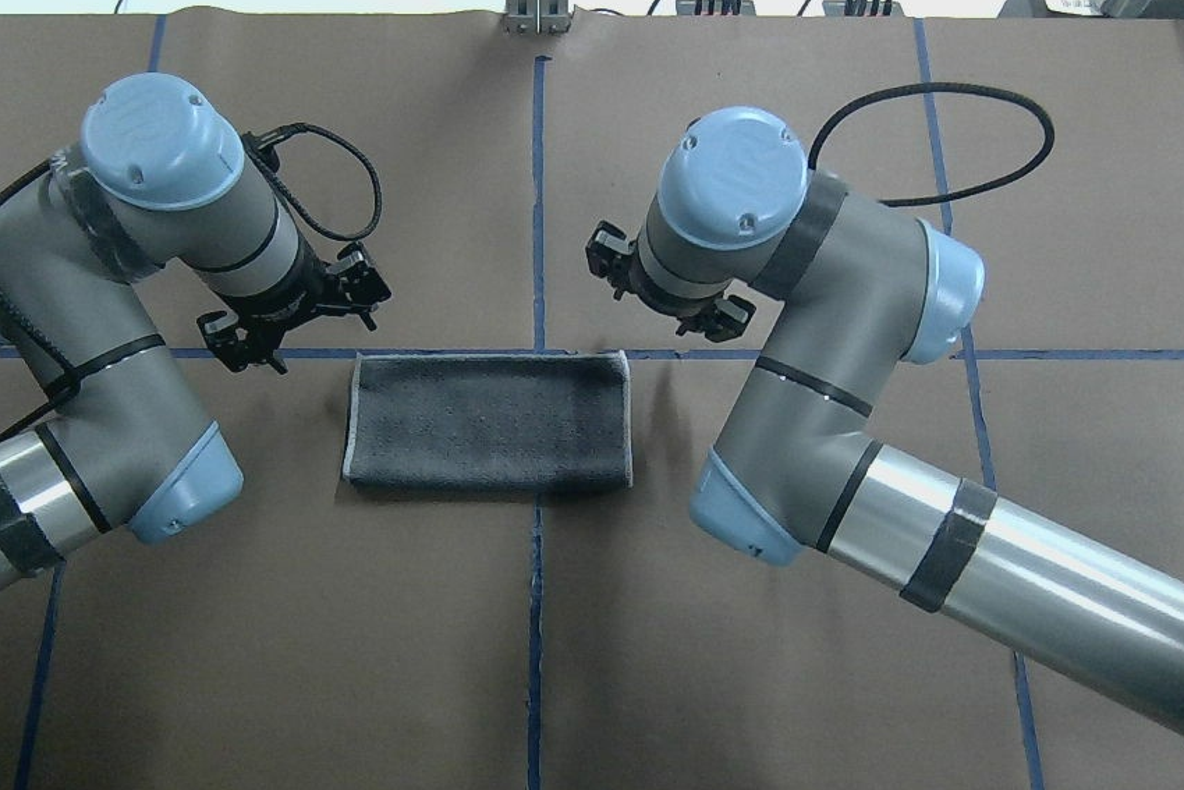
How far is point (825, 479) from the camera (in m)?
0.56
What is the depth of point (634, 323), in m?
0.91
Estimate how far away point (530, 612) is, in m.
0.81
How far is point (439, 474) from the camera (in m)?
0.84
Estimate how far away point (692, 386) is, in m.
0.89
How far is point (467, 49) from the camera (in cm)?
102.3
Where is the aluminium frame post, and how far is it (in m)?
(536, 0), 0.991 m
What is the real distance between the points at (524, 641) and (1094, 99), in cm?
80.8
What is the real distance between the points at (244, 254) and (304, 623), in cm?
32.3
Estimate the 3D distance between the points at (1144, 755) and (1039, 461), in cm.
25.3
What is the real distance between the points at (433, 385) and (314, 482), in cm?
13.7
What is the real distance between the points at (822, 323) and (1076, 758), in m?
0.46
